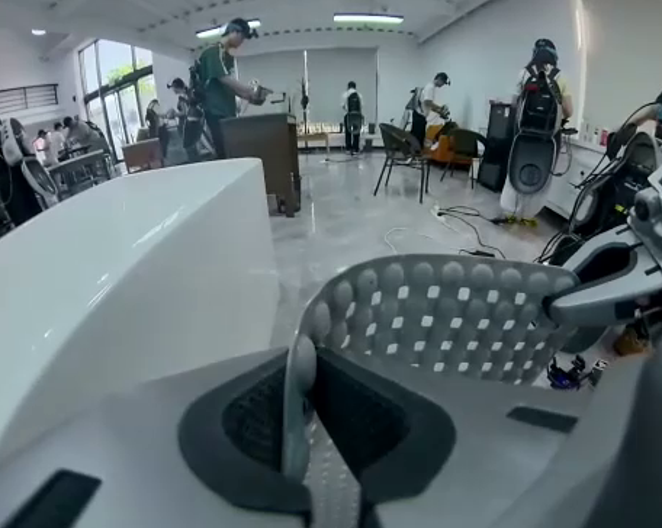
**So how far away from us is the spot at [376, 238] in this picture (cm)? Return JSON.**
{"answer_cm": 136.7}

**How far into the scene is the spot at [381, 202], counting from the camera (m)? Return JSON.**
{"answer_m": 1.897}

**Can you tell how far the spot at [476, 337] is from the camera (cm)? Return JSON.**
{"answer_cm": 17.1}

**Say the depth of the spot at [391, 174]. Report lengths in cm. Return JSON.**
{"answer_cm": 276.9}

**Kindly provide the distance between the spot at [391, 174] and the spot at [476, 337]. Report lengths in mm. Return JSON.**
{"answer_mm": 2965}

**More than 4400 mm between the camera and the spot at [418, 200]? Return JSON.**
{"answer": false}

